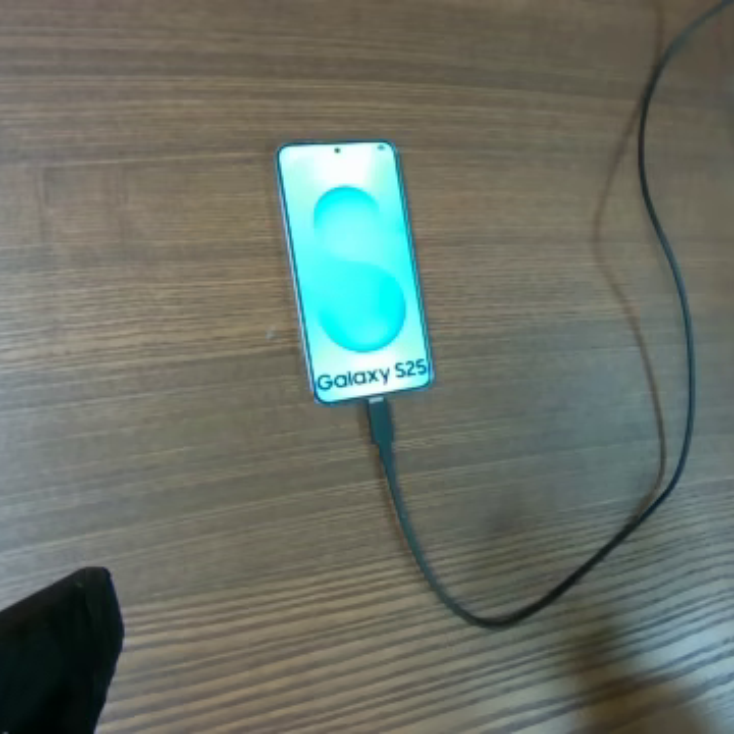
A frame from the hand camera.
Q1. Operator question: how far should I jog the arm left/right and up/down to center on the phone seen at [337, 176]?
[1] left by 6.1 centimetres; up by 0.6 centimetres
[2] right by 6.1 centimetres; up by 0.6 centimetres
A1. 1

